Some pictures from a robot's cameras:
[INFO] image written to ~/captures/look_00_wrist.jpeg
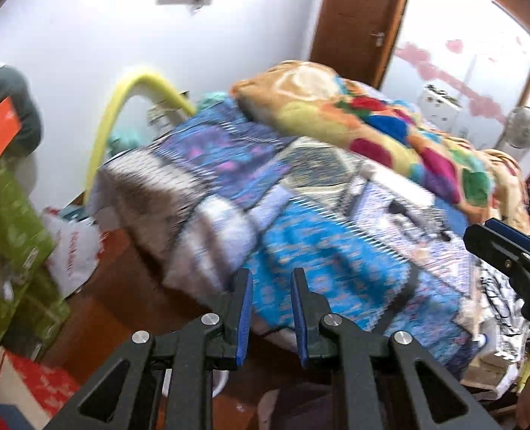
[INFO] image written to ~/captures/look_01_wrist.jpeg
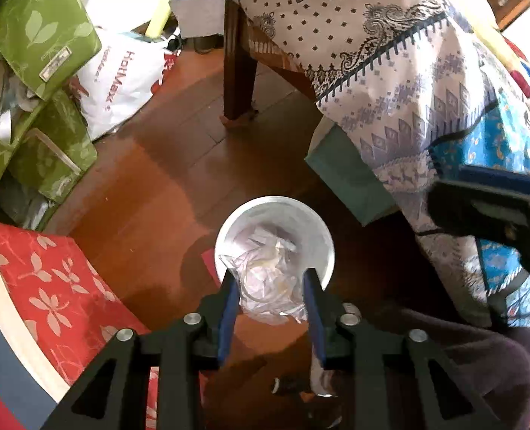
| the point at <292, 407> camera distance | 44.5 centimeters |
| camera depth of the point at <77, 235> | 46.6 centimeters |
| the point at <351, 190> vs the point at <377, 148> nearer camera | the point at <377, 148> |
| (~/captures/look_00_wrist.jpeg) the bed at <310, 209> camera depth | 40.8 centimeters |
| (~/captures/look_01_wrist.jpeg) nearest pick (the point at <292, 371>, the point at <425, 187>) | the point at <425, 187> |
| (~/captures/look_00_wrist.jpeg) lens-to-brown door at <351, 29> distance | 190.4 centimeters |
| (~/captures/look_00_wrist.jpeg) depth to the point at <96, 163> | 82.2 centimeters |
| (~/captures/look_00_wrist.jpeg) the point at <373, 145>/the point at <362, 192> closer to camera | the point at <362, 192> |
